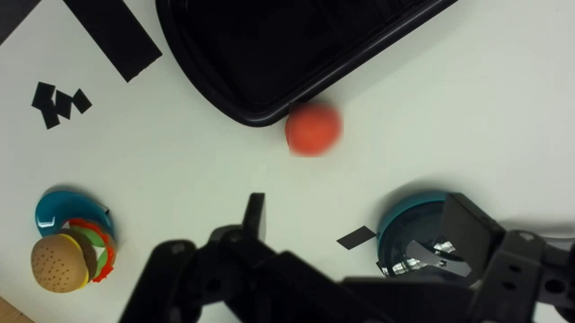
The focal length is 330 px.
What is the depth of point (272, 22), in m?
0.298
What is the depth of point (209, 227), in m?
0.387
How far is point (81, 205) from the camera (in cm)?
38.5
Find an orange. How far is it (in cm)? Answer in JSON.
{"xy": [313, 130], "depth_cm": 28.1}
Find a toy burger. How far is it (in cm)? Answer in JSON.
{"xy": [60, 264], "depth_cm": 34.3}
